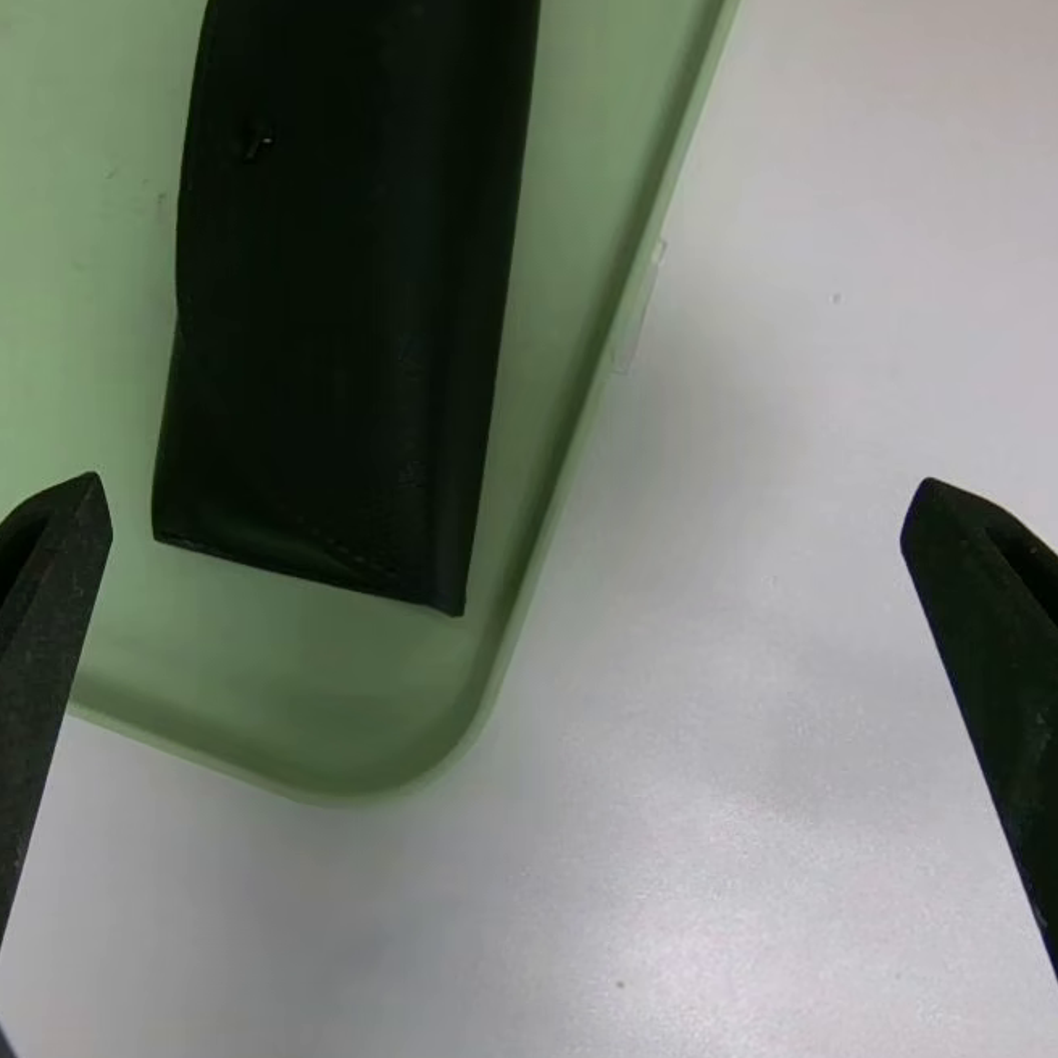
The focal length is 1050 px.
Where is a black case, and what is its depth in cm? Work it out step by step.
Location: (339, 279)
Endpoints: (174, 257), (507, 296)
Size in pixels = √((507 − 174)² + (296 − 257)²) = 335 px
True size ≈ 6.7 cm
Depth = focal length × true size / size in pixels = 1050 × 6.7 / 335 = 21.0 cm
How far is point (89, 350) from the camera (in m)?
0.24
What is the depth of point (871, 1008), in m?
0.23
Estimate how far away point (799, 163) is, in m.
0.23
